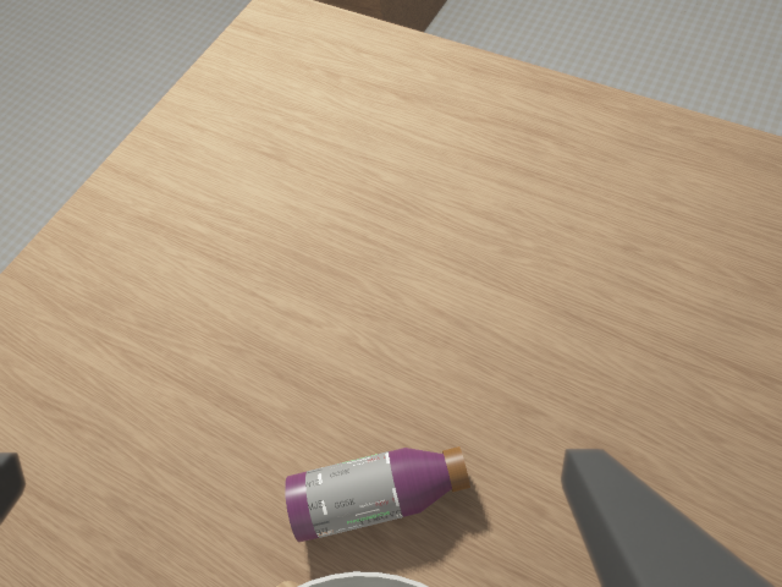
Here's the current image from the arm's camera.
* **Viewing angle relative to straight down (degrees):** 29
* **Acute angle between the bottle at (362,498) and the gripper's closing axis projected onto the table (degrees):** 11
